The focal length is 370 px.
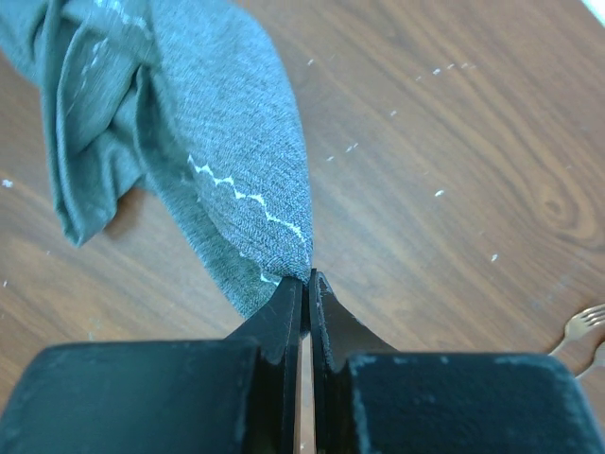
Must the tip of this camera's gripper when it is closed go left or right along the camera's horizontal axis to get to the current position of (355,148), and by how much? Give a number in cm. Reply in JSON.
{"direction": "right", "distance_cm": 4.3}

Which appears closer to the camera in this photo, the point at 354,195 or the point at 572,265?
the point at 354,195

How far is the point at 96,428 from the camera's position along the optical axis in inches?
1.17

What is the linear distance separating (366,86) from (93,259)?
291 millimetres

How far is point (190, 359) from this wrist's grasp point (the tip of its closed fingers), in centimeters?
11.7

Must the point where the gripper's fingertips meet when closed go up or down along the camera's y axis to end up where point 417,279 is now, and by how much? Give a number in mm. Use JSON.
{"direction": "down", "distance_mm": 27}

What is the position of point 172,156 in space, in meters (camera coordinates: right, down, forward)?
(-0.111, -0.061, 0.298)

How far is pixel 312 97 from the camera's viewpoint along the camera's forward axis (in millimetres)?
332

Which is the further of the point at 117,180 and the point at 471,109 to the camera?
the point at 471,109

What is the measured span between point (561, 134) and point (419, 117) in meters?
0.145

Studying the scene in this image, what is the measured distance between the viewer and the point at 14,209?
1.050 ft

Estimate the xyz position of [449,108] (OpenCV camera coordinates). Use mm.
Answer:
(130, -116, 344)

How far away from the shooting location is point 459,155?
350 mm

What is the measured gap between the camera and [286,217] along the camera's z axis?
0.466 ft

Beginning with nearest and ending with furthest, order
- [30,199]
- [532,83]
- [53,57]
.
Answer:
[53,57]
[30,199]
[532,83]

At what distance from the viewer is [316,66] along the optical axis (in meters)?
0.329

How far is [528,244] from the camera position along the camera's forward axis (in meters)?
0.366

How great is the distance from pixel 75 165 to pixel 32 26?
0.338ft

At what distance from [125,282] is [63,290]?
0.055 metres

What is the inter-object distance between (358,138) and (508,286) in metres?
0.210

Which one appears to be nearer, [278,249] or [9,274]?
[278,249]

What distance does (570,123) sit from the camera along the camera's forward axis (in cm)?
35.6

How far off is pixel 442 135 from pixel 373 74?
8.5 centimetres

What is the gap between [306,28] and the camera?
1.064 ft

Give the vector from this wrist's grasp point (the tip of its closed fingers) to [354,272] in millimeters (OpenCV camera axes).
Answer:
(44, 20, 205)

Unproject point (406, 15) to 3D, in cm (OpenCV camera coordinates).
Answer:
(8.6, -19.5, 33.1)

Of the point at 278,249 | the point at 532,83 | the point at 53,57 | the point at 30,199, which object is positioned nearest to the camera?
the point at 278,249
